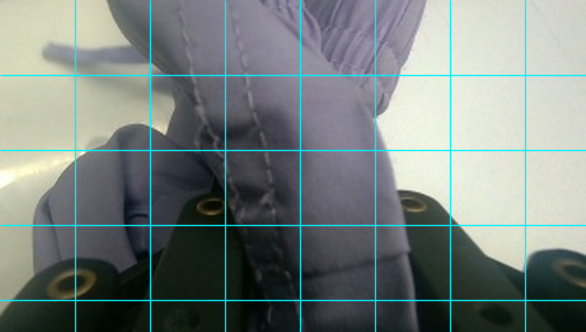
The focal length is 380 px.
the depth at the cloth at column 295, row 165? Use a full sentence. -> The camera is separated from the cloth at column 295, row 165 by 6.7cm.
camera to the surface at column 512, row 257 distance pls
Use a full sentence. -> The camera sees the surface at column 512, row 257 at a depth of 28.4cm.
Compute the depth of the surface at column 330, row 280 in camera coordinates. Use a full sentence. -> Seen from the camera, the surface at column 330, row 280 lies at a depth of 6.5cm.
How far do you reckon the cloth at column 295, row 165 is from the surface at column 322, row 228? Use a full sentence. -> The Euclidean distance from the cloth at column 295, row 165 to the surface at column 322, row 228 measures 1.2cm.
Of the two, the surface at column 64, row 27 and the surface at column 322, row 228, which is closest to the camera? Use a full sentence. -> Out of the surface at column 64, row 27 and the surface at column 322, row 228, closest to the camera is the surface at column 322, row 228.
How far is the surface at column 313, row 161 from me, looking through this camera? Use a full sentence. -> The camera depth at the surface at column 313, row 161 is 6.8cm.
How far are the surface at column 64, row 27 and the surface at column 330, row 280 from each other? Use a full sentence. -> The surface at column 64, row 27 and the surface at column 330, row 280 sit about 24.7cm from each other.
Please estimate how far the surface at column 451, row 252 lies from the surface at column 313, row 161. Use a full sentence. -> The straight-line distance between the surface at column 451, row 252 and the surface at column 313, row 161 is 2.9cm.
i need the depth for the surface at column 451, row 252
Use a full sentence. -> From the viewpoint of this photo, the surface at column 451, row 252 is 6.7cm away.
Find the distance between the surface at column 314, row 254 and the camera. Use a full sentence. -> The estimated depth of the surface at column 314, row 254 from the camera is 6.6cm.
